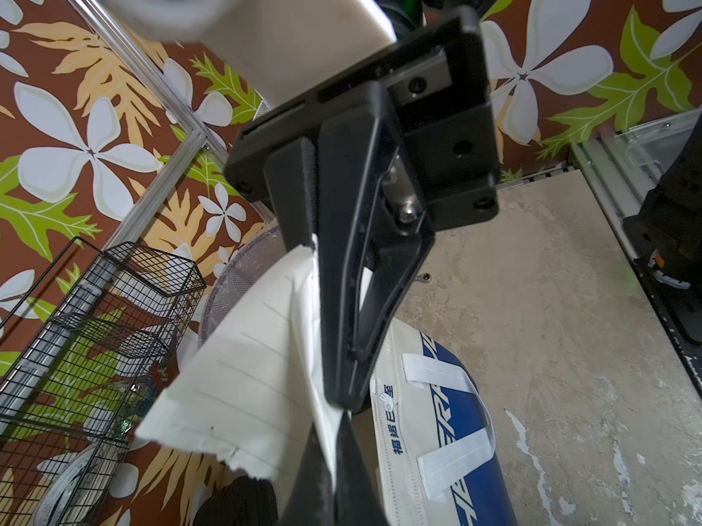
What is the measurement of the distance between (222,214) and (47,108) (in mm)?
351

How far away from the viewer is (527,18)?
0.477 meters

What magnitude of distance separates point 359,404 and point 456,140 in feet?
0.294

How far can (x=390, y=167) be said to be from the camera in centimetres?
9.4

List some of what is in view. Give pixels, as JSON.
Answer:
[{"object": "receipt", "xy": [240, 386]}]

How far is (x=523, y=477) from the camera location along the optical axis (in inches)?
15.34

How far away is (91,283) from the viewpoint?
42.3 cm

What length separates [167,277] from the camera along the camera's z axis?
571 mm

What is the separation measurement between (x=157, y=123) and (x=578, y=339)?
85.3cm

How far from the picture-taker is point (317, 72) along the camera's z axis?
0.111 metres

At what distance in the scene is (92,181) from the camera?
477 mm

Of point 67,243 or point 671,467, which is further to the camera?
point 67,243

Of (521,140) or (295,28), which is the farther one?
(521,140)

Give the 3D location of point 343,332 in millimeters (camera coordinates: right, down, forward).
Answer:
(-2, 18, 82)

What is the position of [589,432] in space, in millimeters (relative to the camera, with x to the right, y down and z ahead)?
(293, 196, 388)

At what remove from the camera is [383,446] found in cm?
22.6

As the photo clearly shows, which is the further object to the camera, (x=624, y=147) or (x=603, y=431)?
(x=624, y=147)

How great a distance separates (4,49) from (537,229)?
909 millimetres
